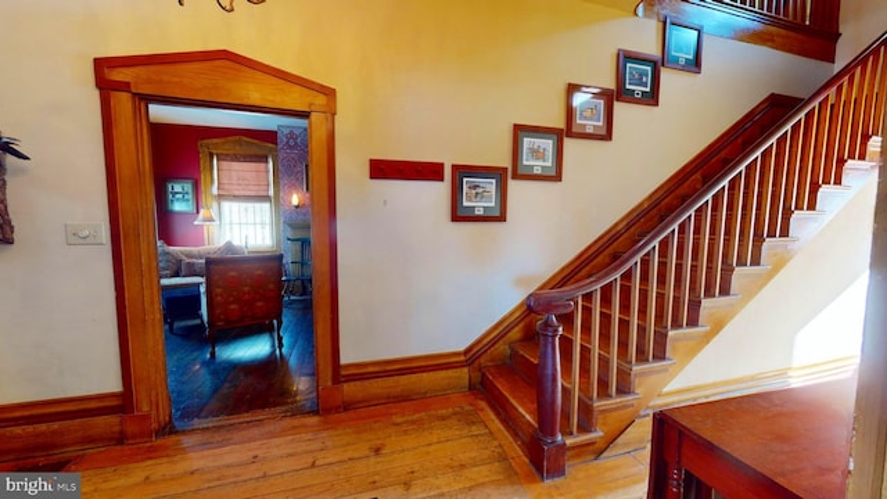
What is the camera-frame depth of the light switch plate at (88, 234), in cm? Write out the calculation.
Edge pixels: (65, 233), (105, 233)
Real size across the line of sight ≈ 21.2 cm
Size in pixels = 105 - 65 = 40 px
Focal length ≈ 350 px
Depth = focal length · real size / size in pixels = 350 · 21.2 / 40 = 185.5 cm
